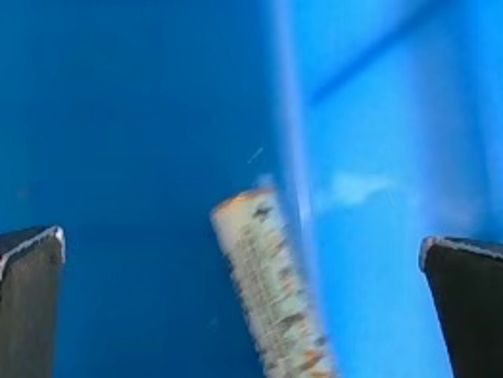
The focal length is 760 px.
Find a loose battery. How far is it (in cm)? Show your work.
Location: (279, 307)
Opposite edges: (247, 322), (311, 300)
Span in pixels = √((311 - 247)² + (322 - 300)²) = 68 px
Physical span ≈ 1.3 cm
Depth = focal length × physical span / span in pixels = 760 × 1.3 / 68 = 14.5 cm
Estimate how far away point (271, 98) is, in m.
0.167
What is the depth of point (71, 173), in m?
0.151
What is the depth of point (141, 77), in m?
0.159
